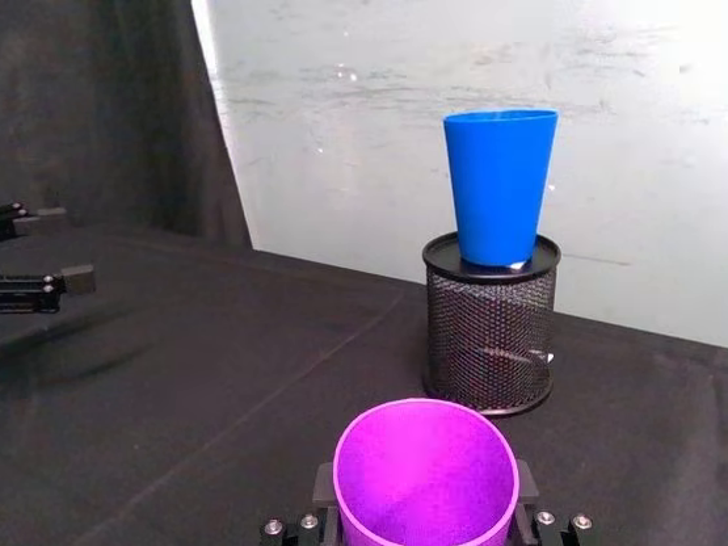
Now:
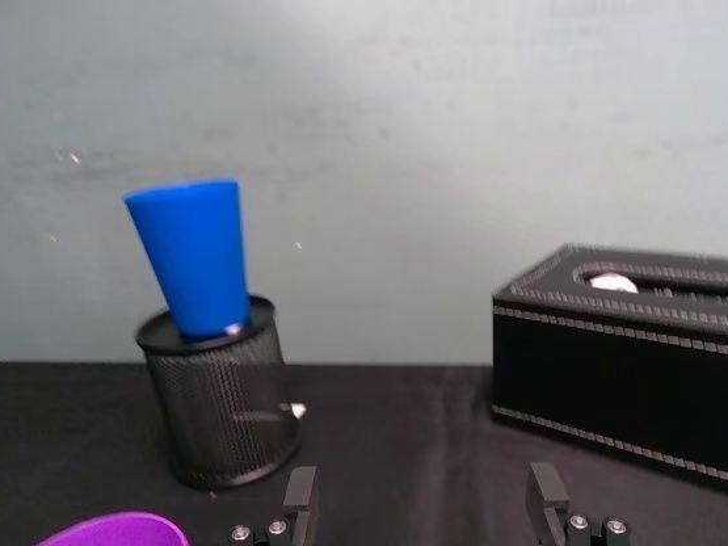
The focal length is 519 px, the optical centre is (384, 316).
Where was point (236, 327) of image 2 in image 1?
[519, 265]
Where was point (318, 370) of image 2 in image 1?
[566, 321]
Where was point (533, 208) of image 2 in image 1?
out of view
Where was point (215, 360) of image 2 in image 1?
[494, 292]
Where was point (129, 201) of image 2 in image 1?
[446, 123]
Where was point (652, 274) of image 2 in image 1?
out of view
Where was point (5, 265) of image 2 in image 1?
[281, 171]
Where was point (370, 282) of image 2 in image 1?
[624, 238]
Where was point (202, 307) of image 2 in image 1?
[491, 239]
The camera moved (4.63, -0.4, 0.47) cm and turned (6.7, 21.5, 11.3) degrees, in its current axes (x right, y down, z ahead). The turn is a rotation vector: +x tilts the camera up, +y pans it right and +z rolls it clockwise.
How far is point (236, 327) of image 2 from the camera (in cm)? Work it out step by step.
Same point in image 1: (519, 265)
Lens distortion: small
With the camera's turn undone = (519, 265) rotated by (-6.7, -21.5, -11.3) degrees = (316, 321)
Parallax in x = 316 - 236 = 80 px
Pixels from centre = 316 - 384 = -68 px
Depth = (focal length * move right - pixels from centre * move ahead) / parallax = (519 * 4.63 - (-68) * 0.47) / 80 = (2402.97 - (-31.96)) / 80 = 2434.93 / 80 = 30.4 cm
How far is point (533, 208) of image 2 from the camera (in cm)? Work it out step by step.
Same point in image 1: out of view, so can't triangulate
Depth by eye: about 63.0 cm
